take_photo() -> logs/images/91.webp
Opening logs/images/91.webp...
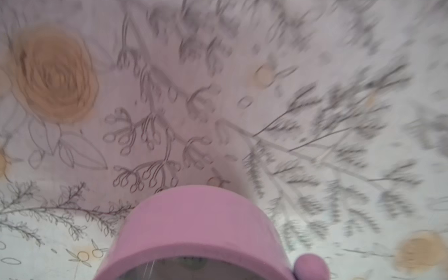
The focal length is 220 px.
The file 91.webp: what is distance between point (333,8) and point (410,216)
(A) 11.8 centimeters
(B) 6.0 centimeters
A
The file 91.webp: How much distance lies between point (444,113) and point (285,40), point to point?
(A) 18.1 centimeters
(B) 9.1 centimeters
B
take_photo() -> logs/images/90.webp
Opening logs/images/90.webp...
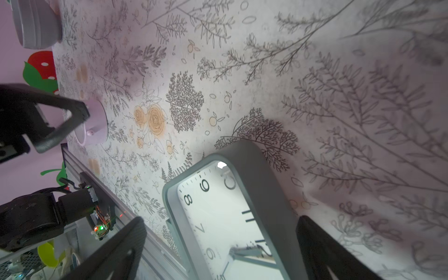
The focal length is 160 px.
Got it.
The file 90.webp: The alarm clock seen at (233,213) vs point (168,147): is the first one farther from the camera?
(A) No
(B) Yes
A
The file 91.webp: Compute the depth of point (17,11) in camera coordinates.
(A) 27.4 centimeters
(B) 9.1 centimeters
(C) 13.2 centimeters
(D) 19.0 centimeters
B
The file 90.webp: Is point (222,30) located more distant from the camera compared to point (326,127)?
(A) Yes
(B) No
A
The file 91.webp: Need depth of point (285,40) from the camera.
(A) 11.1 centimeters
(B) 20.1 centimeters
A
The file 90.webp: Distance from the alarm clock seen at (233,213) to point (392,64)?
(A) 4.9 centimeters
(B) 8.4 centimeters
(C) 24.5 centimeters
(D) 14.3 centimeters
D
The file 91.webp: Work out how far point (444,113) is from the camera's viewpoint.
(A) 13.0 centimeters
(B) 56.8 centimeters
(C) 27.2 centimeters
A
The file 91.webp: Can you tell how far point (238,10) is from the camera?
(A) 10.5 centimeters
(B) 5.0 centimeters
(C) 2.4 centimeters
A
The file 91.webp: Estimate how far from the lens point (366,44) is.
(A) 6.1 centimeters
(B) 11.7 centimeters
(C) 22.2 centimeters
B
